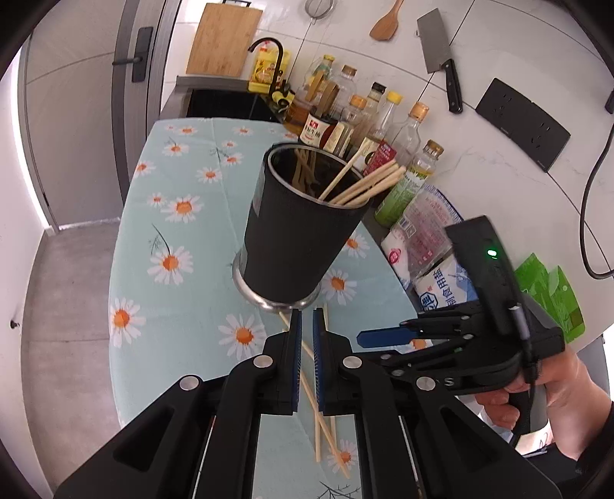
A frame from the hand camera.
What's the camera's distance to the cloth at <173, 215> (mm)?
Somewhere near 314 millimeters.
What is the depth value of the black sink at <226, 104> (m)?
That's 0.852 meters.
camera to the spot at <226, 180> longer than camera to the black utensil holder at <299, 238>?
yes
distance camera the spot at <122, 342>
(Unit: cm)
Close to 18.7 centimeters.
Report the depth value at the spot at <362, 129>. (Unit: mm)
Estimated at 468 millimeters.
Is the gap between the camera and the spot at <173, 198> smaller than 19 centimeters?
no
